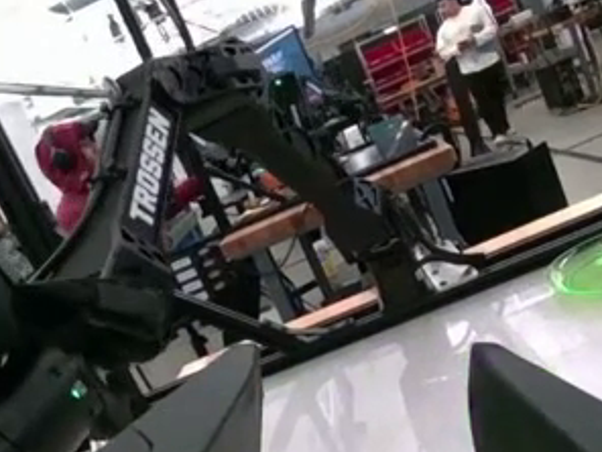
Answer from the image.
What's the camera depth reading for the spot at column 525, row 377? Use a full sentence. As far as I can tell, the spot at column 525, row 377 is 8.8 centimeters from the camera.
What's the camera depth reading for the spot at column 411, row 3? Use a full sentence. As far as I can tell, the spot at column 411, row 3 is 529.6 centimeters from the camera.
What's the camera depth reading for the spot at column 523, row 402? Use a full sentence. As far as I can tell, the spot at column 523, row 402 is 8.2 centimeters from the camera.
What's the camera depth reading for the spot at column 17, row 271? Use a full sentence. As far as I can tell, the spot at column 17, row 271 is 31.2 centimeters from the camera.
